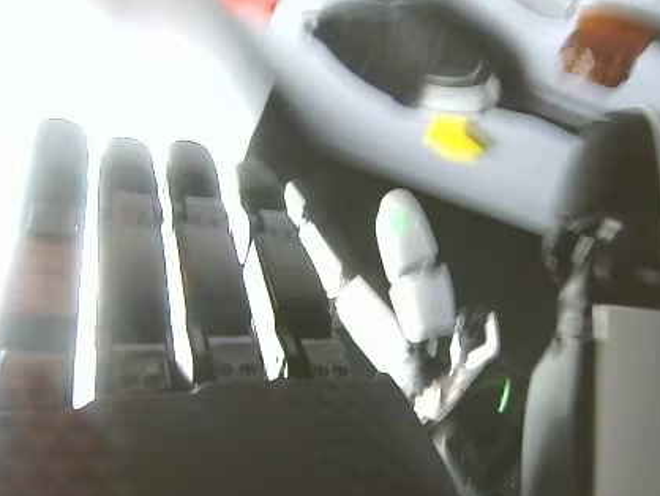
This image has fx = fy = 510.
What is the distance between the camera and pixel [643, 89] (cm)?
32.9 centimeters
Guess how far pixel [476, 101] is from the lens. Answer in cm.
37.1 centimeters
Estimate the distance from the camera to pixel [652, 8]. Answer in cm.
26.6 centimeters
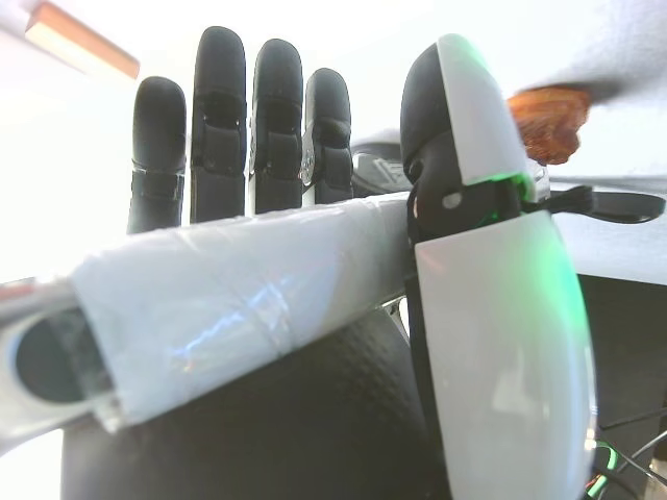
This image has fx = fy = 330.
What is the distance between the camera and pixel [384, 156] (cm)?
27.0 centimeters
Guess how far pixel [493, 26] is from the lens. Answer in cm.
14.0 centimeters
Estimate the distance from the camera to pixel [565, 66]. Answer in cm.
15.1 centimeters
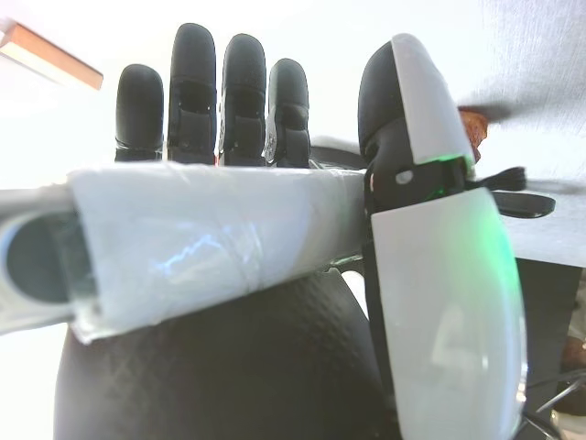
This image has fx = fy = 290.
What is the distance between the camera and pixel [487, 115] (cm)?
17.4 centimeters
Guess how far pixel [244, 16] is from the lens. Answer in cm.
14.3 centimeters
Estimate the distance from the camera to pixel [472, 21]. Answer in cm.
11.6 centimeters
